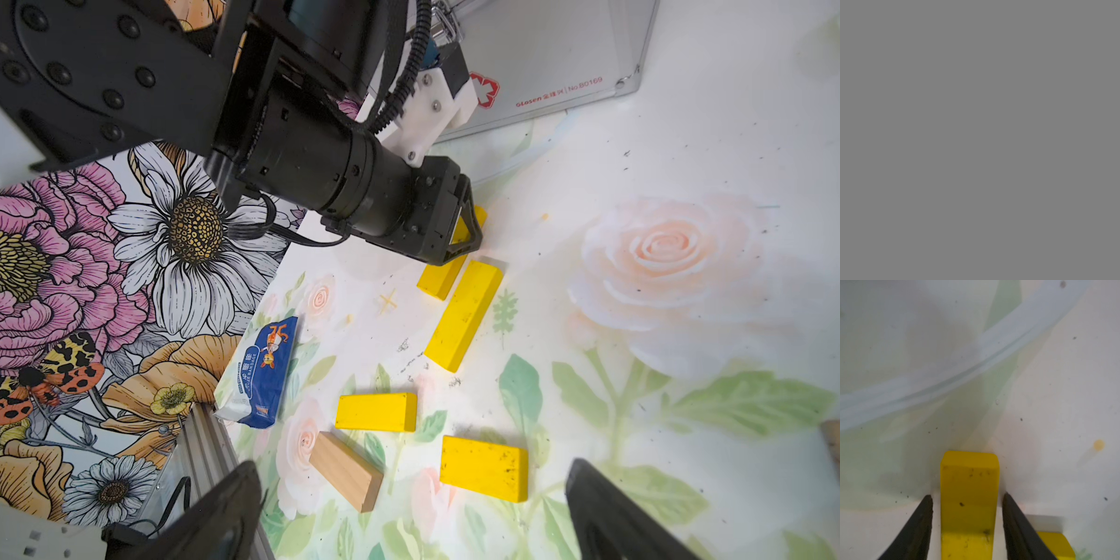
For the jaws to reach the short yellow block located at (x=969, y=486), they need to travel 0 millimetres to the right, 23 millimetres up and 7 millimetres back.
